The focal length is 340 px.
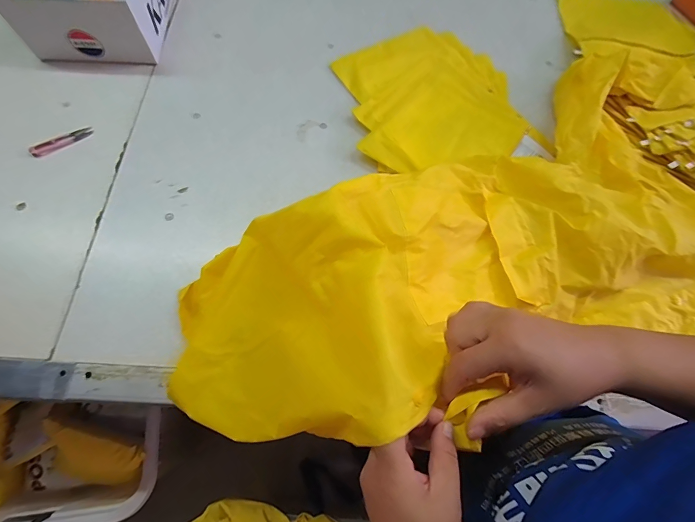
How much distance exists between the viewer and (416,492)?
8.79 inches

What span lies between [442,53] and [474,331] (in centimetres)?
69.2

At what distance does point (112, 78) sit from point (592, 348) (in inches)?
35.16

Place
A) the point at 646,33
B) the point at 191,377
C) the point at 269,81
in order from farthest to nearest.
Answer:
1. the point at 646,33
2. the point at 269,81
3. the point at 191,377

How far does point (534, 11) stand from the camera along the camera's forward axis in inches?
34.77

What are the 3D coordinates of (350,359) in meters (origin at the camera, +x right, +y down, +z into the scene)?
(0.002, 0.084, 0.289)

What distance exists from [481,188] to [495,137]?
19.5 centimetres

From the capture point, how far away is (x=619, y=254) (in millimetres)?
485

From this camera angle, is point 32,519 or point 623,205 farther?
point 32,519

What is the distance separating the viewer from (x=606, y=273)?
0.49m

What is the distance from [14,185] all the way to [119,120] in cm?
20.5

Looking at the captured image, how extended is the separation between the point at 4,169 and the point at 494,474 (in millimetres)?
880

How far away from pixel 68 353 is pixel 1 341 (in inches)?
4.10

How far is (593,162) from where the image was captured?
0.58 m

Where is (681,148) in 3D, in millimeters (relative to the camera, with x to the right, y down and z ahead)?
(641, -215, 646)

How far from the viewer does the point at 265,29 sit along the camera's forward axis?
0.76 m

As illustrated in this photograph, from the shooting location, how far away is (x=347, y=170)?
24.40 inches

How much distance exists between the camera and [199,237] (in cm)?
56.0

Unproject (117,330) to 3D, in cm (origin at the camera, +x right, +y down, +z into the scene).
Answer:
(-34.3, 10.3, 50.2)

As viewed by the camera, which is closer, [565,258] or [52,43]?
[565,258]

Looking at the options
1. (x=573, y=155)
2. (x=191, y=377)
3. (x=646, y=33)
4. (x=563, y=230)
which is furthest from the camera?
(x=646, y=33)

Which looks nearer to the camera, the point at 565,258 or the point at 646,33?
the point at 565,258

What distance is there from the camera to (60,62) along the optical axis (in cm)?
67.9
